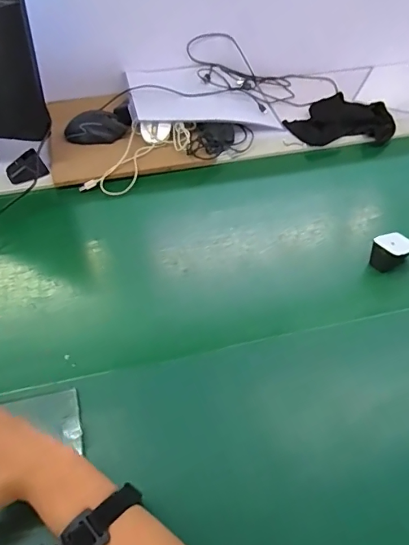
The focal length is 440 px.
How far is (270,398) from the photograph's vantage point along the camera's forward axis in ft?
2.233

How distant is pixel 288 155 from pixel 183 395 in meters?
0.506

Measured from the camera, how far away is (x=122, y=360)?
2.181ft

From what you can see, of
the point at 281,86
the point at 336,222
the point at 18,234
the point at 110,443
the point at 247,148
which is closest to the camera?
the point at 110,443

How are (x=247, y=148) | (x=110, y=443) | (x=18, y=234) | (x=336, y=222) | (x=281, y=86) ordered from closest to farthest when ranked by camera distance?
(x=110, y=443) < (x=18, y=234) < (x=336, y=222) < (x=247, y=148) < (x=281, y=86)

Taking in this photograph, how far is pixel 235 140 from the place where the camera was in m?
0.879

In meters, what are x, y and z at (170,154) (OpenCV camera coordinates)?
(-0.065, -0.221, 0.843)

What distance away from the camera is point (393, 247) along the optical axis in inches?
25.71

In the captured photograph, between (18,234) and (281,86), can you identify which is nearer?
(18,234)

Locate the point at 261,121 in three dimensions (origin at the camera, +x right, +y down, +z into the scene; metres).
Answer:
(0.116, -0.306, 0.925)

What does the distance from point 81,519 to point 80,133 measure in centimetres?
70.1

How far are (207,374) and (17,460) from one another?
13.30 inches

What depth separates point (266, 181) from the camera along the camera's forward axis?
31.83 inches

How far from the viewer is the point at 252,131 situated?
903 millimetres

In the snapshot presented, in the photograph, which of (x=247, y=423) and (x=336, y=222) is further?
(x=336, y=222)

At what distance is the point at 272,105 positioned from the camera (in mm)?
974

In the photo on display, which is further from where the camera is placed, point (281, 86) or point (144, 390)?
point (281, 86)

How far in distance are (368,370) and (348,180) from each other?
14.30 inches

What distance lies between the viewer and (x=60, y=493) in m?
0.398

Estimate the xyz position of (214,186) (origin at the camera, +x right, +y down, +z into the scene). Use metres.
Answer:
(0.018, -0.155, 0.816)

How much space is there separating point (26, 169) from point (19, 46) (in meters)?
0.200

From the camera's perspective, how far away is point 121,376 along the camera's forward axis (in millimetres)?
662

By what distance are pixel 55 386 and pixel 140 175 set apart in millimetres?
408
